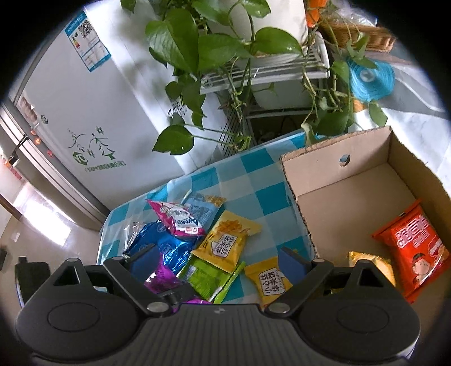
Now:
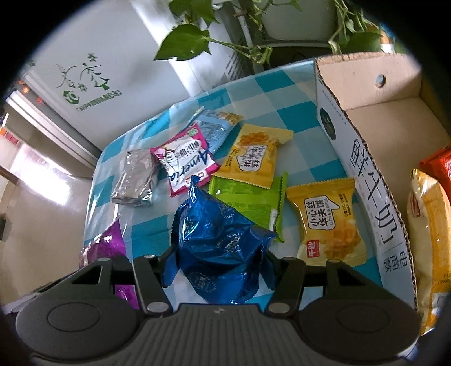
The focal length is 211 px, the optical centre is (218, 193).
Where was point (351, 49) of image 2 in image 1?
[322, 129]
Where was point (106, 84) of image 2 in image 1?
[112, 155]
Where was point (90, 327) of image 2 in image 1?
on the gripper
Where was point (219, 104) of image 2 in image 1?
[209, 183]
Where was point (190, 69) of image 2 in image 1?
hidden
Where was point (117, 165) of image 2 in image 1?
[122, 231]
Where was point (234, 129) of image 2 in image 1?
[218, 210]
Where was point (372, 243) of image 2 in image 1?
hidden
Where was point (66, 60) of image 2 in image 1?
[76, 127]
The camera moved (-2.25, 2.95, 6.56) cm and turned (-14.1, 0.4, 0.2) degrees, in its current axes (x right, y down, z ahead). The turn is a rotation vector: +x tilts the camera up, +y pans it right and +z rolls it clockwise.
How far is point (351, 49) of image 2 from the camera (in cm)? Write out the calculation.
In image 1: (322, 129)
Lens distortion: too large to triangulate
Estimated depth ≈ 19.8 cm
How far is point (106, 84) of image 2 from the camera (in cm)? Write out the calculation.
In image 1: (112, 155)
Lens distortion: too large to triangulate
Estimated depth ≈ 35.4 cm
